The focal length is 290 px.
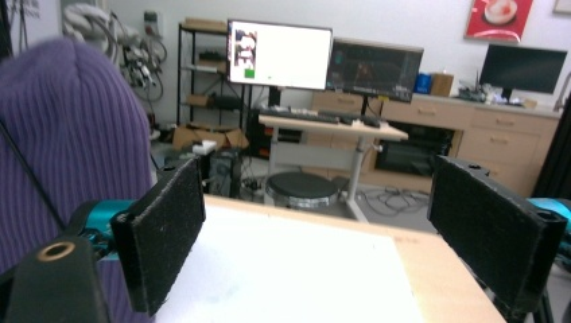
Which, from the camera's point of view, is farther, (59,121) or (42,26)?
(42,26)

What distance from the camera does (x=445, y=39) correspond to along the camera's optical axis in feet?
9.307

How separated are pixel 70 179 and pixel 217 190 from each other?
1.675m

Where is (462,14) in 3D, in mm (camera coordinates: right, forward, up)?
(1685, 2765, 1398)

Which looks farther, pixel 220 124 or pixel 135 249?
pixel 220 124

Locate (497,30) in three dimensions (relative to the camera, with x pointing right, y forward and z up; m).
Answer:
(2.013, 2.757, 1.240)

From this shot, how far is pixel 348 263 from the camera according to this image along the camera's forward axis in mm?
380

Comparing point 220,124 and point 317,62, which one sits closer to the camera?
point 317,62

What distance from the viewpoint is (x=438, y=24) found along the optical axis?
2815 millimetres

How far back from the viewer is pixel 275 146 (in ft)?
6.445

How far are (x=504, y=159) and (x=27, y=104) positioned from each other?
10.054 feet

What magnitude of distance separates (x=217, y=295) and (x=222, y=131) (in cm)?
265.2

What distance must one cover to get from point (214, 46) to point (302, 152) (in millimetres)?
1932

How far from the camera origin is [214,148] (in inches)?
74.77

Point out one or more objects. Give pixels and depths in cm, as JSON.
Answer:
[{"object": "beanie", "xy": [66, 135], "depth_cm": 20.5}]

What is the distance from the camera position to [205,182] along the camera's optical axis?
1818 mm

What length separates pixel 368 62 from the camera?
1.815 metres

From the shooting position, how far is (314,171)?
9.008 ft
